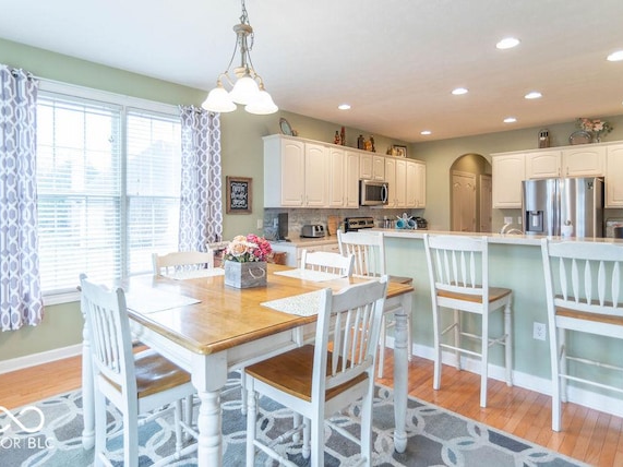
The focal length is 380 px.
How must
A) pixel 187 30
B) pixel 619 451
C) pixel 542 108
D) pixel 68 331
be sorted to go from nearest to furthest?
pixel 619 451 → pixel 187 30 → pixel 68 331 → pixel 542 108

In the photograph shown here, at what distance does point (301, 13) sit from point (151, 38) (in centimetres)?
122

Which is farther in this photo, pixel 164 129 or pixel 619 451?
pixel 164 129

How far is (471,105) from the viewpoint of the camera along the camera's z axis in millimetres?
4718

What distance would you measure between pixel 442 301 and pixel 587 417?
106 centimetres

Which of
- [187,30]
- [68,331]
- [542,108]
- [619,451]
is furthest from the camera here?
[542,108]

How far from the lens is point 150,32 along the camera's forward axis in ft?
9.10

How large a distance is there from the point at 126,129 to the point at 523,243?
3.50 metres

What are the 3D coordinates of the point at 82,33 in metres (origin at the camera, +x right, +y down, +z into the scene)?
(-1.71, -1.50, 2.78)

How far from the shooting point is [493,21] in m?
2.64

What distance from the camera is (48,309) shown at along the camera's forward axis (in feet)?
10.4

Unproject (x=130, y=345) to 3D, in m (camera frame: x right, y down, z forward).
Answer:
(-0.66, 0.41, 1.37)

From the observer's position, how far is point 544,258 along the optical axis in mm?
2167

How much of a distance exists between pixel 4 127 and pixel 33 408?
204cm

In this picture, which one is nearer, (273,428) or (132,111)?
(273,428)

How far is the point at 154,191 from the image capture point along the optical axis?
379 centimetres

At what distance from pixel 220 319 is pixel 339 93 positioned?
3.44 m

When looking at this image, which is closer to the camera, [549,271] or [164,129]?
[549,271]

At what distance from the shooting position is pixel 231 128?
172 inches

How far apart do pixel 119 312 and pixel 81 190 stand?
2.51 m

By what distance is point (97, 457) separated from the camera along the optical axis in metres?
1.66

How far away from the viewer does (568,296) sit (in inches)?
101

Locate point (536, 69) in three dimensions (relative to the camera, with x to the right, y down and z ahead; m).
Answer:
(2.07, -1.51, 3.53)
